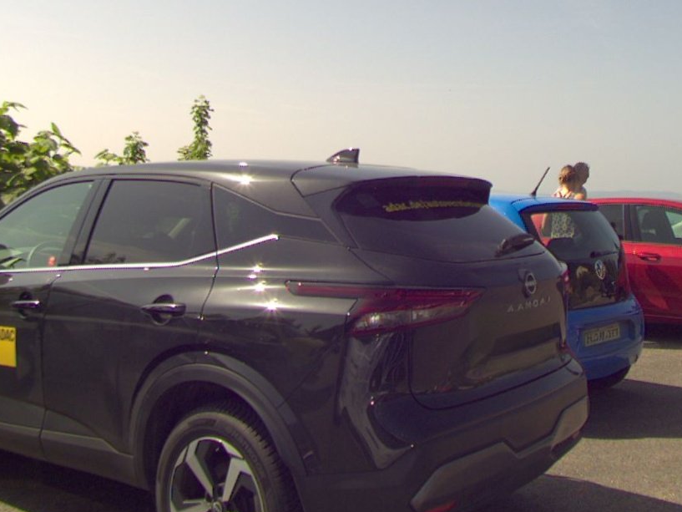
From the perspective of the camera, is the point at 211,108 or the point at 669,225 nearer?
the point at 669,225

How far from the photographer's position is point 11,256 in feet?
13.9

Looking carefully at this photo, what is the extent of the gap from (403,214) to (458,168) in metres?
0.63

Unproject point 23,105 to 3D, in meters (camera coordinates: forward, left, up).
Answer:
(7.59, 2.96, 1.35)

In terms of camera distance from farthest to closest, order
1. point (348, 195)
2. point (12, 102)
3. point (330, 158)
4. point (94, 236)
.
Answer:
1. point (12, 102)
2. point (94, 236)
3. point (330, 158)
4. point (348, 195)

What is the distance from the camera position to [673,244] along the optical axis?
8412mm

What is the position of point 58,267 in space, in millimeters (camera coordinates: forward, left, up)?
(3776, 1287, -45)

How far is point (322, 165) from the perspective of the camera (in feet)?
10.8

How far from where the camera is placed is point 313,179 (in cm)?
317

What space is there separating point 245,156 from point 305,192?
2.30ft

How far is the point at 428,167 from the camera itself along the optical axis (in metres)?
3.39

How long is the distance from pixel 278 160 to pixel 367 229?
67 centimetres

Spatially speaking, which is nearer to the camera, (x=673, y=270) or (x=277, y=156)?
(x=277, y=156)

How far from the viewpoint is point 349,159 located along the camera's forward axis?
12.0 ft

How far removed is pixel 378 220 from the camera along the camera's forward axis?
9.87 ft

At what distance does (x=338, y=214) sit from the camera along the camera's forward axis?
116 inches

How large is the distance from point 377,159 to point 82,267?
142cm

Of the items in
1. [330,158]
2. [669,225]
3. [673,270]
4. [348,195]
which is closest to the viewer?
[348,195]

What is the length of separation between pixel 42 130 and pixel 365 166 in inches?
199

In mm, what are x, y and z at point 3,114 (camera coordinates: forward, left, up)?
(8082, 3338, 1347)

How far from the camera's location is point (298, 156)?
3.91 m

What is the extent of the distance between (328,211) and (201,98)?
12075mm

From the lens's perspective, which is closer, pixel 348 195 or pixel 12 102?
pixel 348 195
